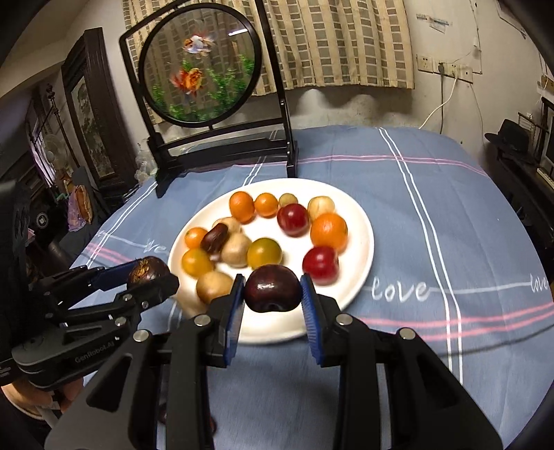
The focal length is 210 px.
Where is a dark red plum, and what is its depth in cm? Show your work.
Pixel: (271, 287)
Opposite edges: (244, 289), (301, 287)
Size in the image = √((301 − 244)² + (289 − 287)²) = 57 px
Actual size ≈ 3.0 cm
Distance = focal length × actual size / size in the image = 210 × 3.0 / 57 = 11.1 cm
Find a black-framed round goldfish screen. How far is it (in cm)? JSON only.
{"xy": [200, 69], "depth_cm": 33.2}
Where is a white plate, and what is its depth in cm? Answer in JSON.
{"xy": [359, 277], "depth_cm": 18.3}
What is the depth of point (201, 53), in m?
0.304
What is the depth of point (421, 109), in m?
0.726
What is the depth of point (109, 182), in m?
1.343
